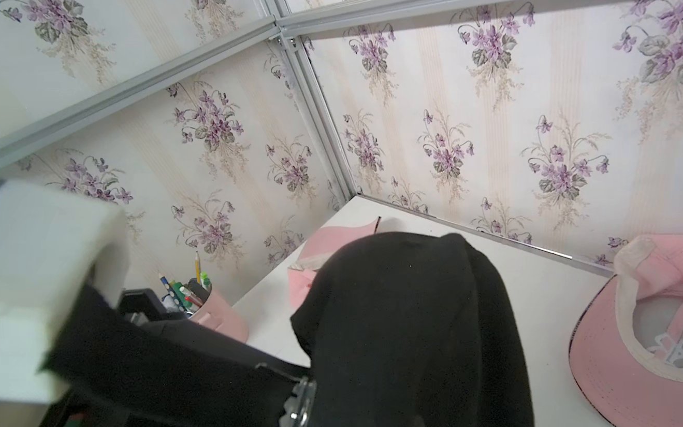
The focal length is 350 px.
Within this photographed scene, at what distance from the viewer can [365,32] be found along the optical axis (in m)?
0.637

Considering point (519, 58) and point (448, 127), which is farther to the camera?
point (448, 127)

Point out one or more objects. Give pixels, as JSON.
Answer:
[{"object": "buckle", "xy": [295, 417]}, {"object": "raised black cap", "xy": [404, 330]}]

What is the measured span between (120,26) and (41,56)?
0.113 metres

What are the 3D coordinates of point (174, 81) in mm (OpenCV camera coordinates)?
(-272, -205, 649)

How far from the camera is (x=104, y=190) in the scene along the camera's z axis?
2.156 ft

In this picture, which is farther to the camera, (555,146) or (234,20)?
(234,20)

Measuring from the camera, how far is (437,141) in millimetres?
647

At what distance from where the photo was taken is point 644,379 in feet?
1.122

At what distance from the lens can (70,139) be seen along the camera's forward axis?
2.030ft

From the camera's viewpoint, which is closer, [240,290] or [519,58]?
[519,58]

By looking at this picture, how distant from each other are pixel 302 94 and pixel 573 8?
1.849ft

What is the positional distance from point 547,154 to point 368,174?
0.439 metres

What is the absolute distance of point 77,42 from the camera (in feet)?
1.960

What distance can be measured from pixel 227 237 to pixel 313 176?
0.243m

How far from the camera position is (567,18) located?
1.293 ft

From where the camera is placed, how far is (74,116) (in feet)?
1.928

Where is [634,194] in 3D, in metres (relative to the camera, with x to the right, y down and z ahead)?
(0.407, -0.026, 0.428)
